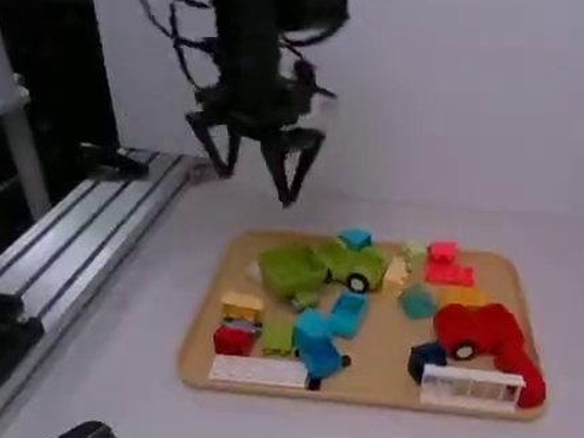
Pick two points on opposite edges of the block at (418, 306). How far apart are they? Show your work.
Physical size ~ 4.2 cm
Endpoints: (409, 287), (424, 318)
Size in the image = sqrt((424 - 409)**2 + (318 - 287)**2) = 34 px
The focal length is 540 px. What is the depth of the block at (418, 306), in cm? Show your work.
Depth = focal length * physical size / size in the image = 540 * 4.2 / 34 = 66.7 cm
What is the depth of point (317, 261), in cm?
64.7
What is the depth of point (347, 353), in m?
0.58
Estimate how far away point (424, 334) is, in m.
0.61
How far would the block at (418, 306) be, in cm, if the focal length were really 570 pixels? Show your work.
Depth = focal length * physical size / size in the image = 570 * 4.2 / 34 = 70.4 cm
